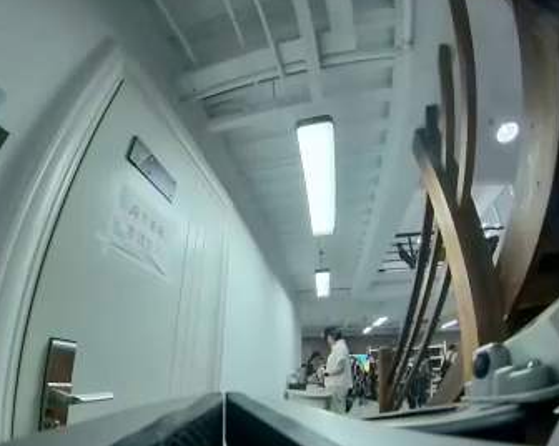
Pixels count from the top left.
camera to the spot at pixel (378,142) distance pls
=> around 178.7 cm
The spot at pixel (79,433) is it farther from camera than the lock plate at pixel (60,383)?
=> nope
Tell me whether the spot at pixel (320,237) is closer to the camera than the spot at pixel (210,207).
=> nope
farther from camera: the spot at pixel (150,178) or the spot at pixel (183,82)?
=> the spot at pixel (183,82)
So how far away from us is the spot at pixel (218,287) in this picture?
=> around 123.9 cm
